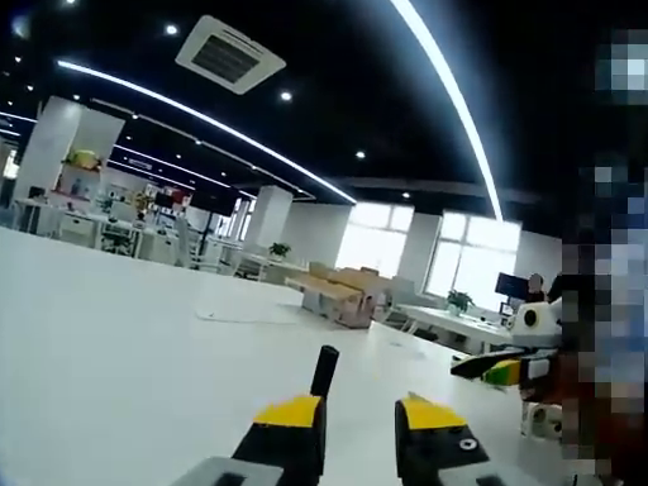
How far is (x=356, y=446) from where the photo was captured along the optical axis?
21.3 cm

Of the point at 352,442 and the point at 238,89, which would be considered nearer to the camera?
the point at 352,442

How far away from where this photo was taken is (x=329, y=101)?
117.77 inches

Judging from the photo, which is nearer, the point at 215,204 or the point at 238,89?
the point at 238,89

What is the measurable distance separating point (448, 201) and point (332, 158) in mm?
2389

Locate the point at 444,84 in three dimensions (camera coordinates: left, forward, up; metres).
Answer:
(-0.907, 1.711, 1.317)

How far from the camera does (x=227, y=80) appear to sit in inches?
91.45

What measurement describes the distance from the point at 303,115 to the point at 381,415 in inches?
147.26

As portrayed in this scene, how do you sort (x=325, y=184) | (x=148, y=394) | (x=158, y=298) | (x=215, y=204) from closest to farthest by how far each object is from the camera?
(x=148, y=394)
(x=158, y=298)
(x=215, y=204)
(x=325, y=184)

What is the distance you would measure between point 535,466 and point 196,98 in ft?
14.319

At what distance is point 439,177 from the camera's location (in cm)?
414.1

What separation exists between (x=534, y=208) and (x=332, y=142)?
3.632 metres

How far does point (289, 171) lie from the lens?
570.6 cm

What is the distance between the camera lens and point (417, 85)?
88.97 inches

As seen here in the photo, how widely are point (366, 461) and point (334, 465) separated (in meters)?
0.034

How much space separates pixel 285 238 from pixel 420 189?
3.863 metres

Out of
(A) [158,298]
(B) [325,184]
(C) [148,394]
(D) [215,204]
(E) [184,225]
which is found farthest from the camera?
(B) [325,184]

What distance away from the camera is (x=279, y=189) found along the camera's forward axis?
624.1 centimetres

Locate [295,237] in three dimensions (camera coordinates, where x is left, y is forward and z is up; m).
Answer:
(0.741, 6.911, 0.151)

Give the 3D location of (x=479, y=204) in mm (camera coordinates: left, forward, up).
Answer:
(-2852, 4347, 795)

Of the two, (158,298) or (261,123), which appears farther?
(261,123)

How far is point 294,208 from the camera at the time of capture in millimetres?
7270

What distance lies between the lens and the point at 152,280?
0.681 meters
